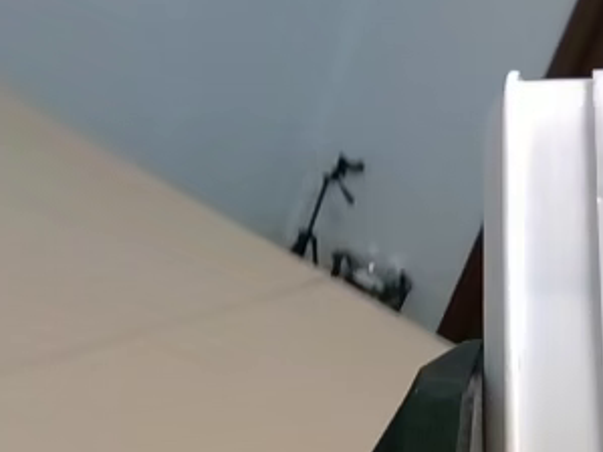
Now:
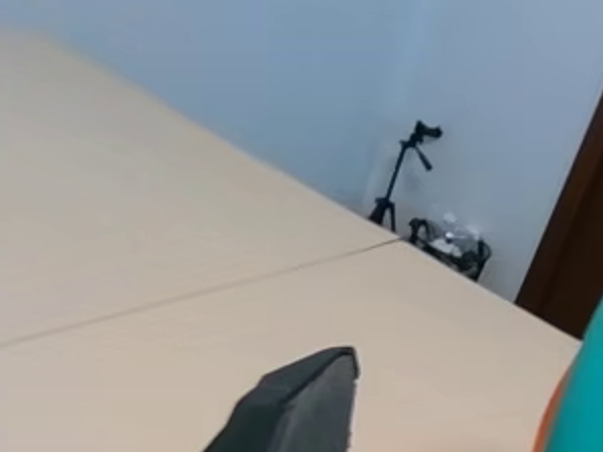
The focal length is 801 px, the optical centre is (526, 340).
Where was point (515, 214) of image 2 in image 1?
[435, 249]
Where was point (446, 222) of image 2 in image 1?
[369, 254]
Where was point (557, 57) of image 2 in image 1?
[477, 97]
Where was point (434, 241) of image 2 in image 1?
[356, 272]
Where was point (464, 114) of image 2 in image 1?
[385, 148]
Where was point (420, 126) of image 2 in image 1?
[343, 159]
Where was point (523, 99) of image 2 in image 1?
[444, 137]
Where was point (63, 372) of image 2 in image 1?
[52, 399]
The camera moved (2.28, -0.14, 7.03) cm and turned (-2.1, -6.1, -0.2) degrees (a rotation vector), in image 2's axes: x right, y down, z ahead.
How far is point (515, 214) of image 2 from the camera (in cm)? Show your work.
Same point in image 1: (435, 249)
Lens distortion: small
Corrected for the turn = (435, 249) rotated by (2.1, 6.1, 0.2) degrees = (521, 220)
Disparity in x = 521 − 515 = 6 px, too small to triangulate
Depth by eye ≈ 263.3 cm
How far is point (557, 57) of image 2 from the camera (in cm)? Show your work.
Same point in image 1: (477, 97)
Lens distortion: small
Corrected for the turn = (477, 97) rotated by (2.1, 6.1, 0.2) degrees = (563, 65)
Disparity in y = 65 − 57 = 8 px, too small to triangulate
Depth by eye ≈ 242.6 cm
